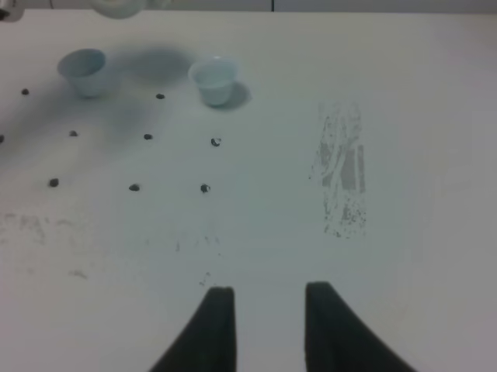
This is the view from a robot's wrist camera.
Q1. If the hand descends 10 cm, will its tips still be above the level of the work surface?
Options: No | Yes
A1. Yes

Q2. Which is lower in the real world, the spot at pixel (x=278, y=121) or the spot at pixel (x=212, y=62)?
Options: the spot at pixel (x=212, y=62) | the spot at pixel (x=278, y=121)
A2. the spot at pixel (x=278, y=121)

